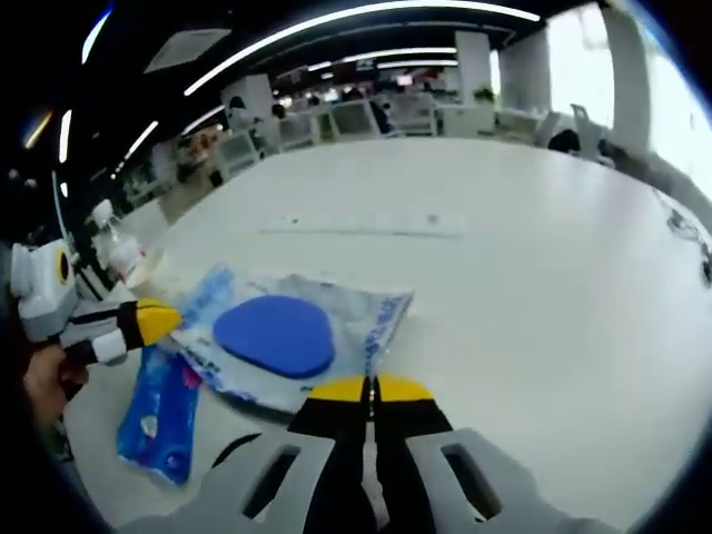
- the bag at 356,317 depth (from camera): 6.3 inches.
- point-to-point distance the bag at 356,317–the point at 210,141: 206.6 inches.
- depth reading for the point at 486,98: 86.6 inches.
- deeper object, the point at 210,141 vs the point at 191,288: The point at 210,141.
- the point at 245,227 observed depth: 14.4 inches.
